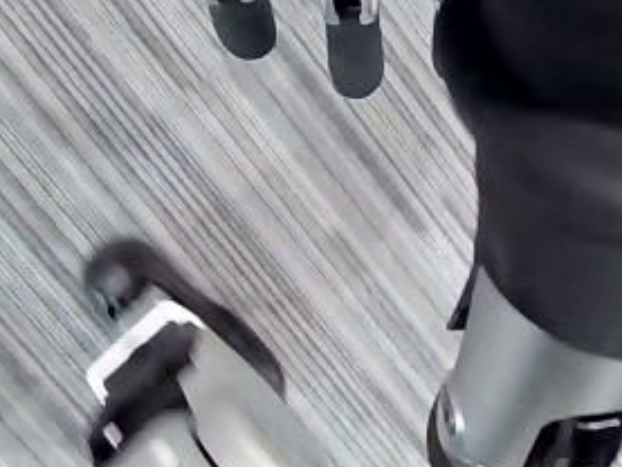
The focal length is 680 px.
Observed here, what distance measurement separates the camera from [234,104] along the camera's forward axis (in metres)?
0.608

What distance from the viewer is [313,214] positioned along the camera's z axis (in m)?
0.618

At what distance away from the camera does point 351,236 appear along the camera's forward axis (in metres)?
0.620

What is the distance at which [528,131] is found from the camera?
7.1 cm

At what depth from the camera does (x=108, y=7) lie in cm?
60.2

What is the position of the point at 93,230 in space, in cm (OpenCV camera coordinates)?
(-17.7, -0.4, 62.1)

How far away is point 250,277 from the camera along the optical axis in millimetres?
624

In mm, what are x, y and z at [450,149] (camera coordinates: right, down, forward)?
(128, -76, 611)

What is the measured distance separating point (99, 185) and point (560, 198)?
579mm

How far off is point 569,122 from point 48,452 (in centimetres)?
65.1

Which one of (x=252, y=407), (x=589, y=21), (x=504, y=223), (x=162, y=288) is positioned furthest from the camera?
(x=162, y=288)

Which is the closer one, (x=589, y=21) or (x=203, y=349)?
(x=589, y=21)

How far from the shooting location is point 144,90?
0.608 metres

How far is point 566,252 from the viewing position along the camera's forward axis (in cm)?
8.1

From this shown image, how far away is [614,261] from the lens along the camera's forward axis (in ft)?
0.258

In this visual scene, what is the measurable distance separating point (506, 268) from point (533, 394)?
0.028 m

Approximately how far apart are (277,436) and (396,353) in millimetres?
316

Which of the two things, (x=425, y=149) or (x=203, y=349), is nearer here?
(x=203, y=349)

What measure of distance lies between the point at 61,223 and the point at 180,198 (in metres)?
0.096

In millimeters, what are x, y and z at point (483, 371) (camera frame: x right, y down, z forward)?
(29, 23, 113)

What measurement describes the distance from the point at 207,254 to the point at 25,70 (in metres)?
0.211

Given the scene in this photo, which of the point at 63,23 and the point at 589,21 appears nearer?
the point at 589,21

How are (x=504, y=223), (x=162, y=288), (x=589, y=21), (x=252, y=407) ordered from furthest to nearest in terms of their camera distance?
1. (x=162, y=288)
2. (x=252, y=407)
3. (x=504, y=223)
4. (x=589, y=21)
